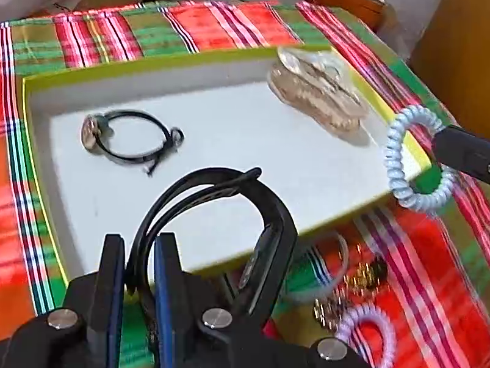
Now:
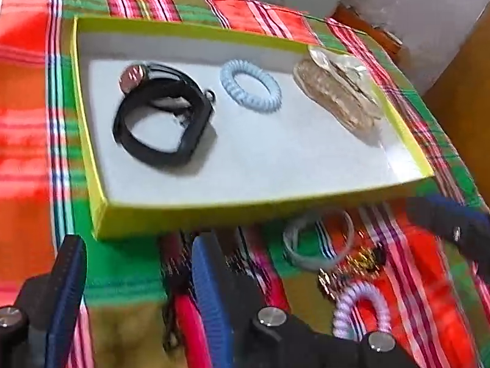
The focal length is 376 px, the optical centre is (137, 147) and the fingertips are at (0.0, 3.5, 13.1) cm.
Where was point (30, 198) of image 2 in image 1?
[8, 285]
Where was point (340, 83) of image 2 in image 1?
[315, 87]
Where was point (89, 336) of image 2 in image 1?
out of view
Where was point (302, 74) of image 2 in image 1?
[276, 79]
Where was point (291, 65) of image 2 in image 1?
[263, 72]
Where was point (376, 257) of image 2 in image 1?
[376, 271]
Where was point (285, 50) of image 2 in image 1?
[254, 58]
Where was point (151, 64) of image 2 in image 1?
[110, 112]
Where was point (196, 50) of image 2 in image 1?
[157, 82]
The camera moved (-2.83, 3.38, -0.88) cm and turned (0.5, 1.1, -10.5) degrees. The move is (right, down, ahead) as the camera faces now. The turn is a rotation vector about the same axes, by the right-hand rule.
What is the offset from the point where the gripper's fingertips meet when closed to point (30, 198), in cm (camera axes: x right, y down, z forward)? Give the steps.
Same point in image 1: (8, 285)
Lens distortion: too large to triangulate
Depth ≈ 18.7 cm
Right of the camera ≈ -5.5 cm
Down from the camera ≈ 2.6 cm
Offset = (right, down, depth) - fingertips = (-5.5, 2.6, 18.7) - (0.0, 3.5, 13.1) = (-5.5, -0.9, 5.6) cm
Is that point where the fingertips would close? no
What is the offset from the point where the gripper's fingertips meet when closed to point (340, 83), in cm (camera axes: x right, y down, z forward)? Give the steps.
Same point in image 1: (315, 87)
Lens distortion: too large to triangulate
Depth ≈ 28.1 cm
Right of the camera ≈ 17.1 cm
Down from the camera ≈ -5.4 cm
Offset = (right, down, depth) - fingertips = (17.1, -5.4, 28.1) - (0.0, 3.5, 13.1) = (17.1, -8.9, 15.0) cm
Is that point where the fingertips would close? no
